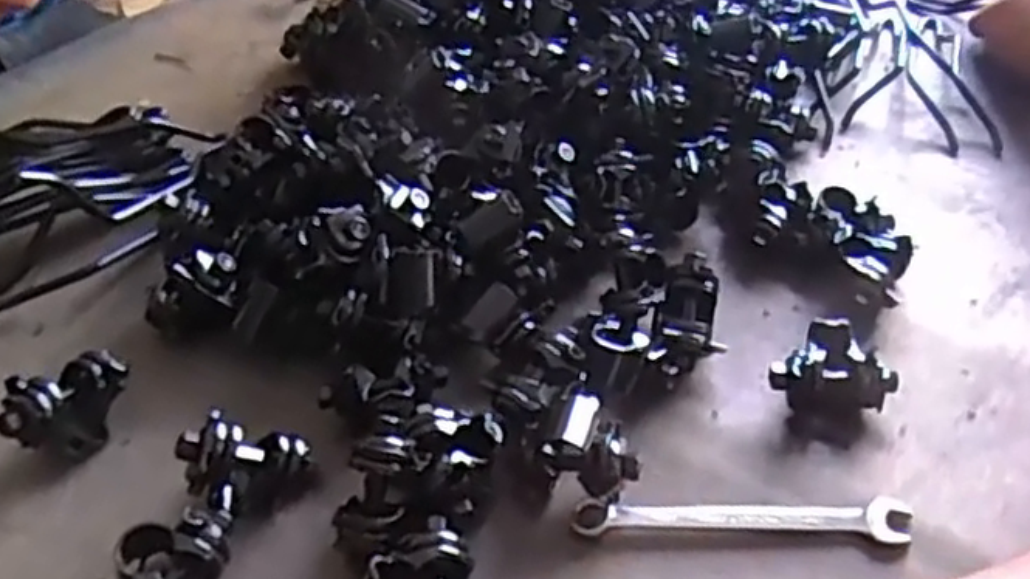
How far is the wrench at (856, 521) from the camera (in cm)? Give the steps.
Opposite edges: (575, 512), (913, 523)
Real span across the line of sight ~ 17.1 cm
Span in the image = sqrt((913 - 575)**2 + (523 - 512)**2) = 338 px
Focal length ~ 960 px
Distance = focal length * real span / span in the image = 960 * 17.1 / 338 = 48.6 cm
